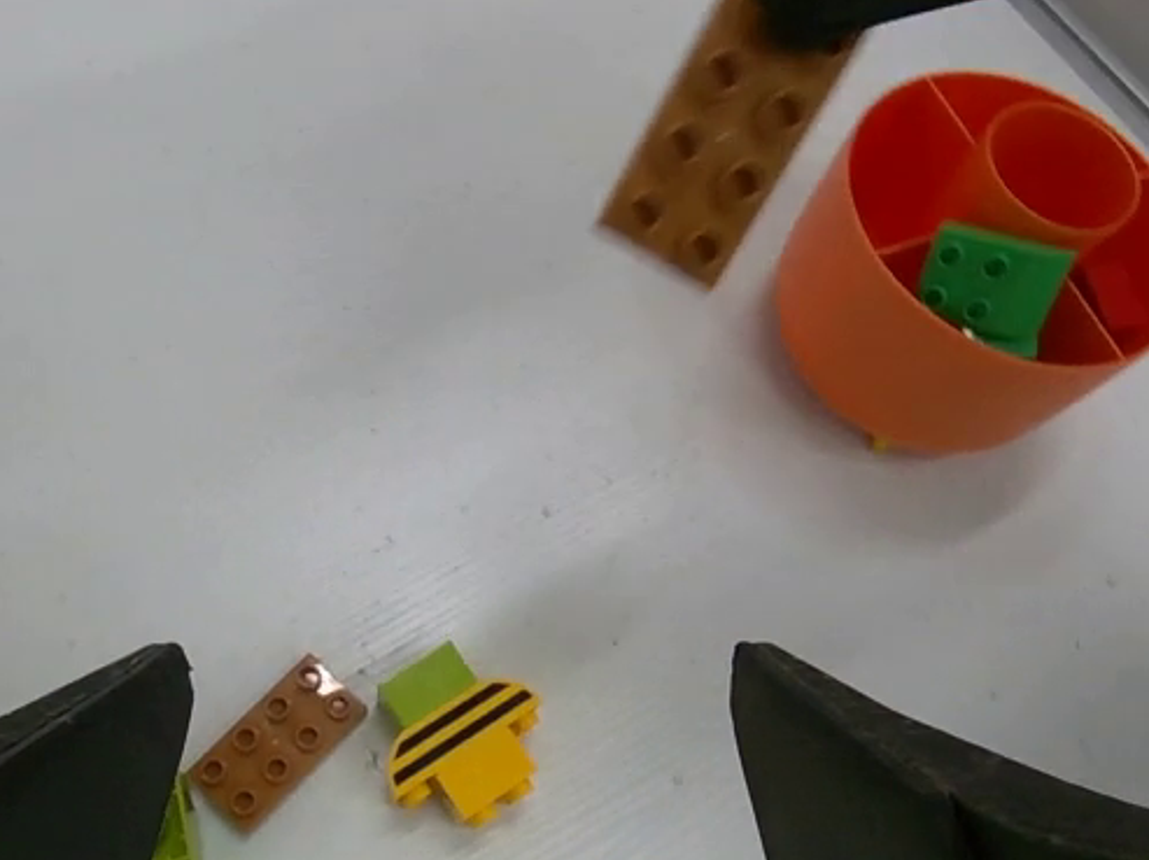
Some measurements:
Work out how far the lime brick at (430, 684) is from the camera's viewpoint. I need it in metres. Approx. 0.332 m.
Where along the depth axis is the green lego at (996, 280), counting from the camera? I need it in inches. Approx. 13.1 in.
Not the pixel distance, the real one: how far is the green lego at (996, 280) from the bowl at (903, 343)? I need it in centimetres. Approx. 3.8 cm.
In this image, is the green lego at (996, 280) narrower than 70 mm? Yes.
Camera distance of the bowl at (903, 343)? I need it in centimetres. Approx. 35.5 cm.
